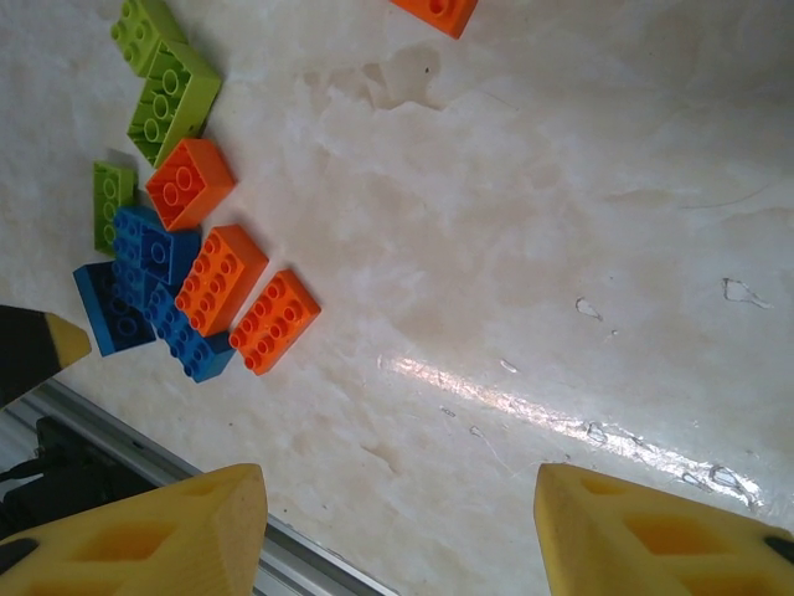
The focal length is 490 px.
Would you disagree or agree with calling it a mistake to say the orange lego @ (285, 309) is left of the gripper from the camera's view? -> disagree
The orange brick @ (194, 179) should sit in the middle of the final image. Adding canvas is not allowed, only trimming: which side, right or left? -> right
